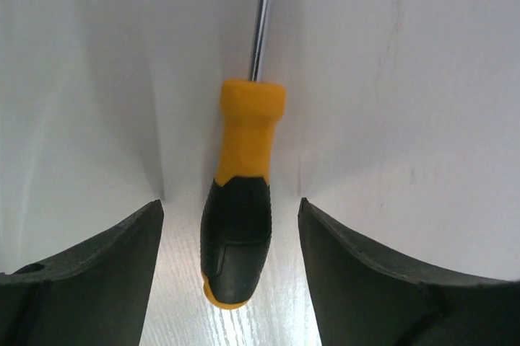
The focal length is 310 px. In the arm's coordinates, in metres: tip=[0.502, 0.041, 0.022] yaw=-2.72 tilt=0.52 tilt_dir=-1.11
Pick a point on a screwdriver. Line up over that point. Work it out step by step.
Screwdriver: pixel (239, 202)
Spot straight below the gripper: (229, 208)
Gap right in the image ≈ 0.004 m
Gap up in the image ≈ 0.014 m
Image right, in the arm's axes = (cos(yaw), sin(yaw)) = (cos(-2.72), sin(-2.72)) = (-0.912, -0.409)
Image up, in the arm's axes = (-sin(yaw), cos(yaw)) = (0.409, -0.912)
Move = gap right · image right + gap up · image up = 0.004 · (-0.912, -0.409) + 0.014 · (0.409, -0.912) = (0.002, -0.014) m
Target = tip + move = (0.502, 0.041) + (0.002, -0.014) = (0.504, 0.027) m
Distance to move = √(0.002² + (-0.014)²) = 0.014 m
Already lined up (within 0.02 m)? 0.014 < 0.02, so yes
